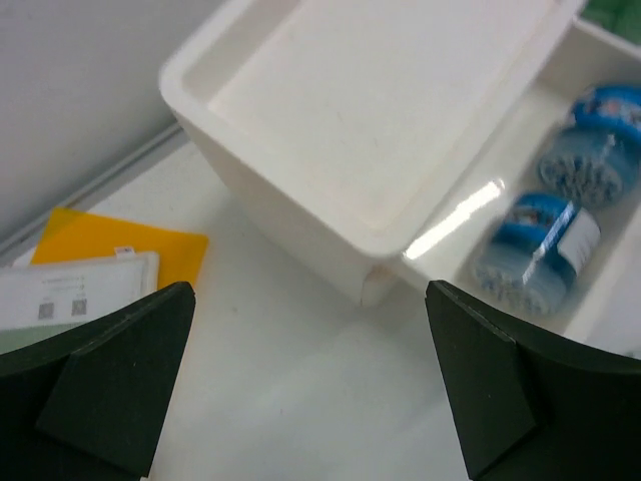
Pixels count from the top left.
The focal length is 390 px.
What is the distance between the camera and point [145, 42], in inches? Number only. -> 18.7
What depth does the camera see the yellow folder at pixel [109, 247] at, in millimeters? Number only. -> 510
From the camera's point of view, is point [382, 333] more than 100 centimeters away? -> No
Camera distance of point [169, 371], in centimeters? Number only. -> 12.8
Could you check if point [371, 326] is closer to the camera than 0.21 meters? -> No
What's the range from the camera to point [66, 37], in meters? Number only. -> 0.418
